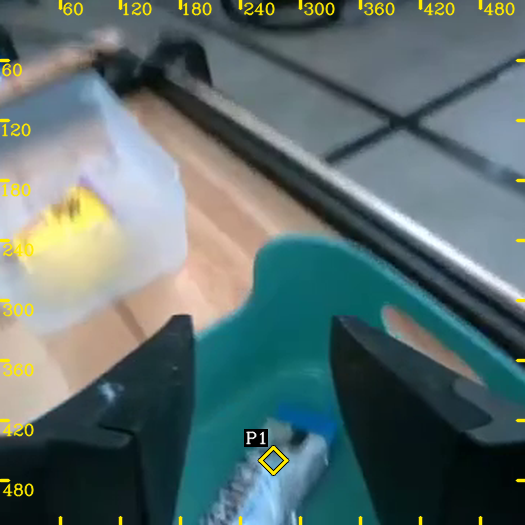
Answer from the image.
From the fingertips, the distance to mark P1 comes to 112 millimetres.
